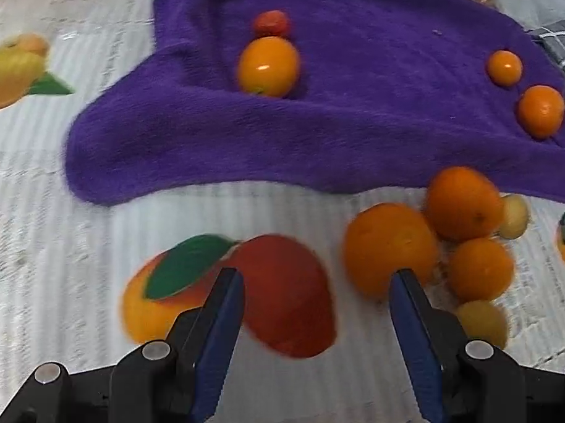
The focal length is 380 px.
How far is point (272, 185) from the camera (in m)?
0.172
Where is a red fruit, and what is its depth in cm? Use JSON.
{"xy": [269, 24], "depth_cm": 21.3}
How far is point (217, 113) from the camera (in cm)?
14.2
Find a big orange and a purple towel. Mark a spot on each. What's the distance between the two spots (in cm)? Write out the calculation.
Big orange: at (386, 238), depth ≈ 14.0 cm
Purple towel: at (393, 99), depth ≈ 23.3 cm
Difference in the image plane ≈ 7.6 cm
Depth difference = 23.3 - 14.0 = 9.3 cm
Total distance = √(difference in the image plane² + depth difference²) = √(7.6² + 9.3²) = 12.0 cm
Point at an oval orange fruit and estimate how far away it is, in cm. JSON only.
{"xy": [465, 208], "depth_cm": 16.5}
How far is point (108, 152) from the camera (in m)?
0.134
